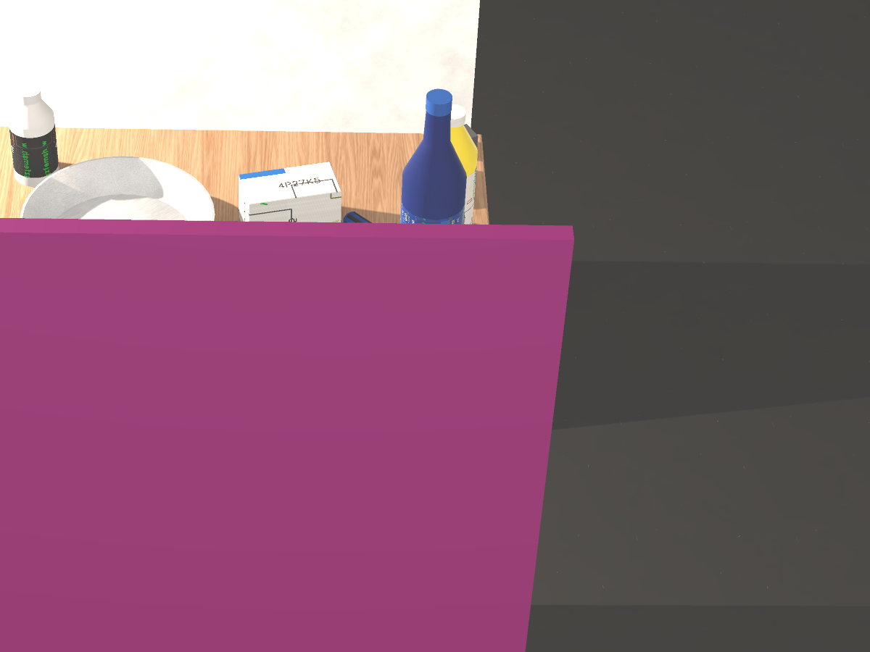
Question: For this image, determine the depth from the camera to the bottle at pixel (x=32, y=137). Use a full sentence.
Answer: Along the camera's viewing axis, the bottle at pixel (x=32, y=137) is 2.68m out.

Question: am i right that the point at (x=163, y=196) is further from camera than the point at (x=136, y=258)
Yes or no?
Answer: yes

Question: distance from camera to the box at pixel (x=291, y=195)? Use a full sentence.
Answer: Looking through the camera, the box at pixel (x=291, y=195) is about 2.63m away.

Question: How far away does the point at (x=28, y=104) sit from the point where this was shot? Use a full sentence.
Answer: Judging by eye, the point at (x=28, y=104) is 2.66m from the camera.

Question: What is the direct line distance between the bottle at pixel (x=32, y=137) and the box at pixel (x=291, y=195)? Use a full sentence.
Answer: The 3D distance between the bottle at pixel (x=32, y=137) and the box at pixel (x=291, y=195) comes to 0.34m.

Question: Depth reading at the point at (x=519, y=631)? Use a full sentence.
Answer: Looking through the camera, the point at (x=519, y=631) is about 2.28m away.

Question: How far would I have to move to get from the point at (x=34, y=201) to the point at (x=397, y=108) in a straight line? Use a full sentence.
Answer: From the point at (x=34, y=201) to the point at (x=397, y=108) it is 0.71m.

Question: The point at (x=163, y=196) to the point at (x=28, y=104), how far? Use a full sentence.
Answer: The segment joining the point at (x=163, y=196) and the point at (x=28, y=104) has a length of 0.21m.

